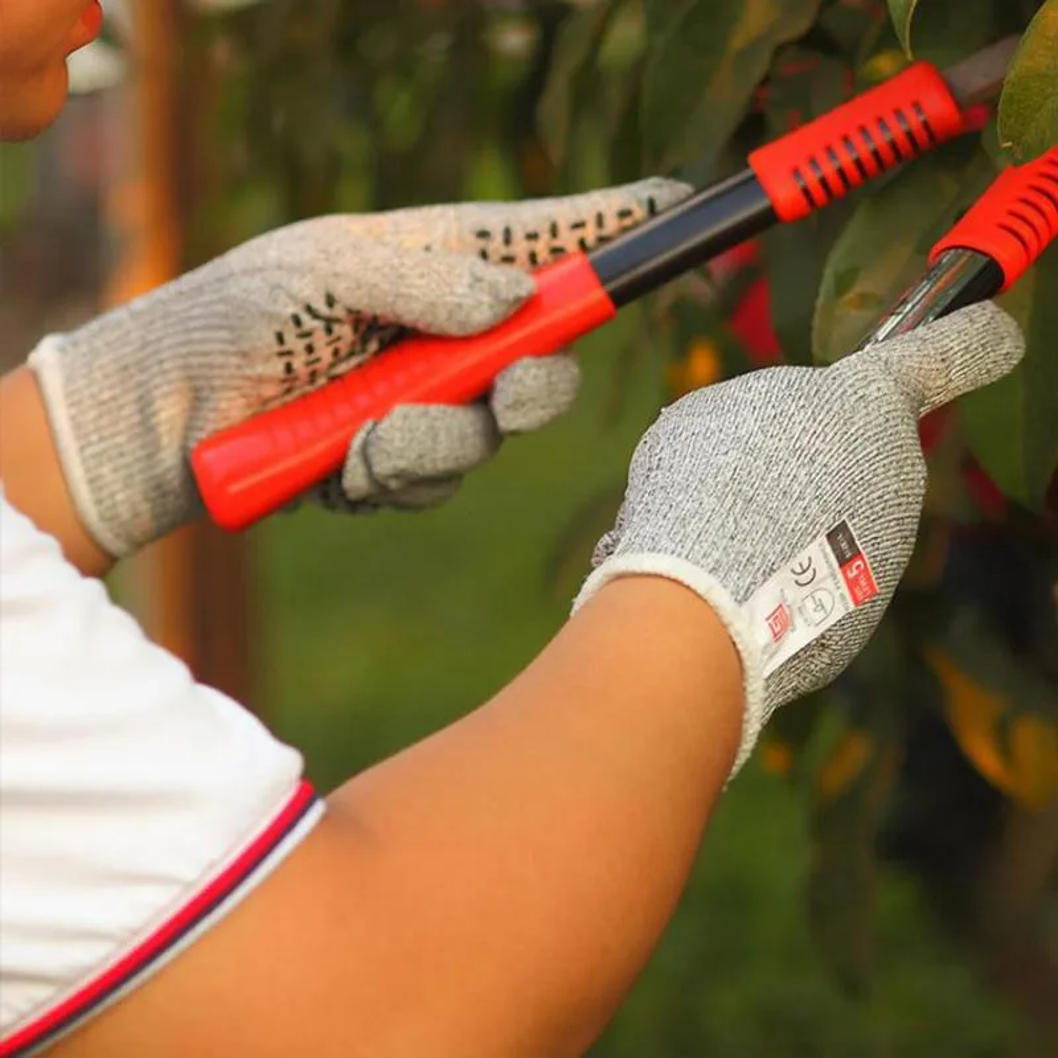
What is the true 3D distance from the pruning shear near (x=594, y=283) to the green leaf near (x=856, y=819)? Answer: 25.7 cm
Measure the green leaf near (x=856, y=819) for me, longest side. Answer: 14.2 cm
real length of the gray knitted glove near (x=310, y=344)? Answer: 24.5 cm
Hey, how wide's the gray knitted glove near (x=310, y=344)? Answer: 10.5 cm
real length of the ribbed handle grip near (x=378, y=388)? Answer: 15.6 cm
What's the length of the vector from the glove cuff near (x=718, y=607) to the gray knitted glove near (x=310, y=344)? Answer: 27.5 cm
